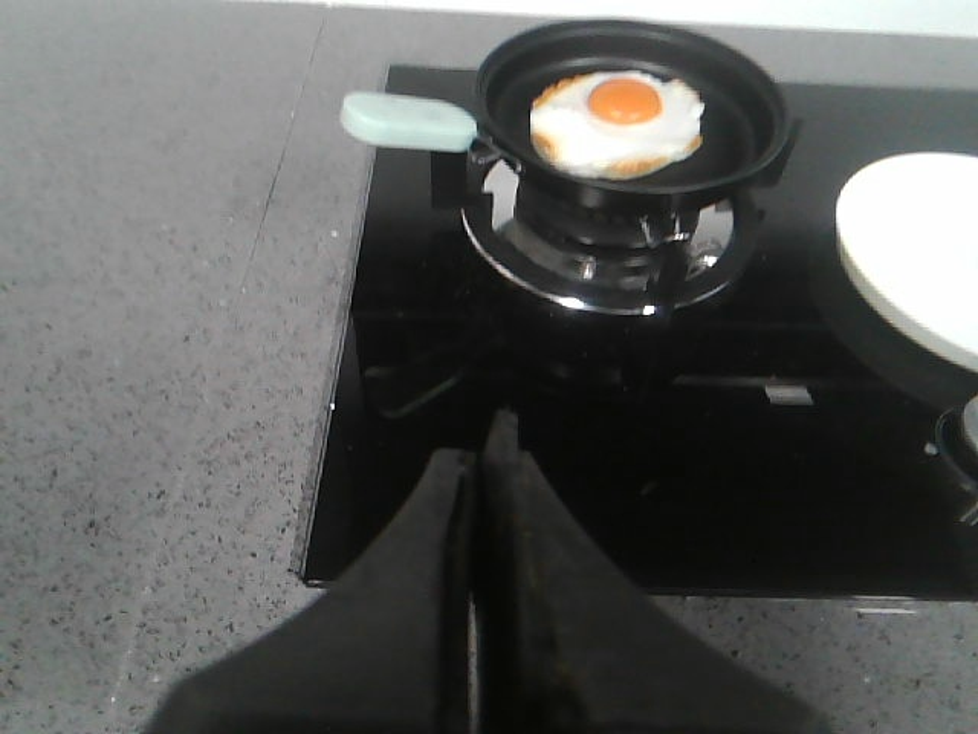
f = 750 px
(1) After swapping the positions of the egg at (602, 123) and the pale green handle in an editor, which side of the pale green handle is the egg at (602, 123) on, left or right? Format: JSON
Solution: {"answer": "left"}
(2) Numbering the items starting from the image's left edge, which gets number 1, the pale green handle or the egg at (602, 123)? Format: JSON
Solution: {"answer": "the pale green handle"}
